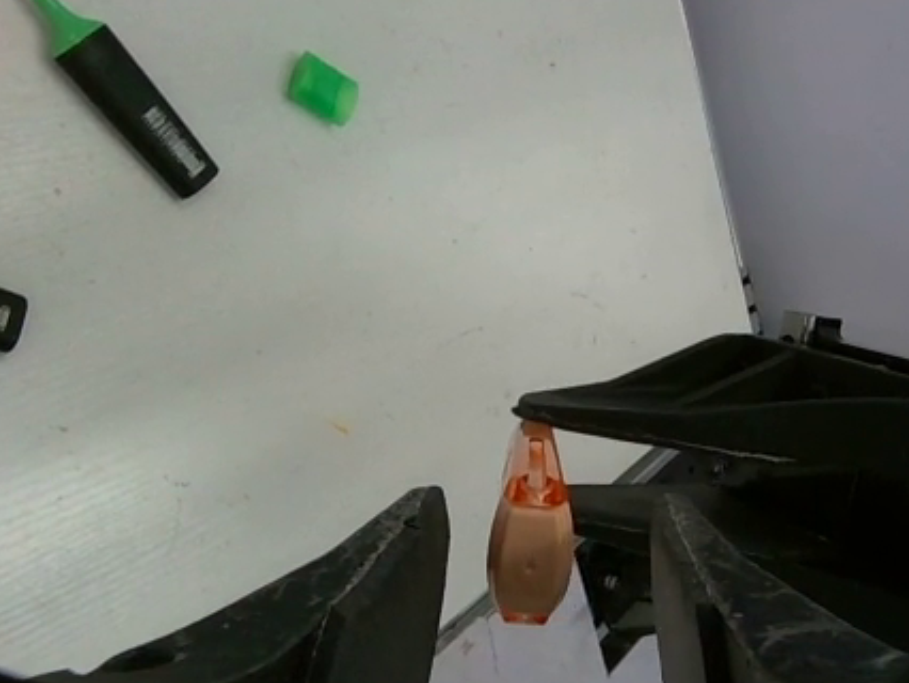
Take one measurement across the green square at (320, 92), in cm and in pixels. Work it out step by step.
True size ≈ 2.7 cm
Edges: (309, 112), (336, 68)
Apparent size = √((336 - 309)² + (112 - 68)²) = 52 px
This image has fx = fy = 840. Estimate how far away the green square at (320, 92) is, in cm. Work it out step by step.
Distance = focal length × true size / apparent size = 840 × 2.7 / 52 = 43.6 cm
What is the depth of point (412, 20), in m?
0.492
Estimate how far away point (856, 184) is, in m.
0.755
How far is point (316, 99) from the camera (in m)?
0.433
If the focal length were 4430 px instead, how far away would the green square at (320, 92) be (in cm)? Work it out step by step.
Distance = focal length × true size / apparent size = 4430 × 2.7 / 52 = 230.0 cm
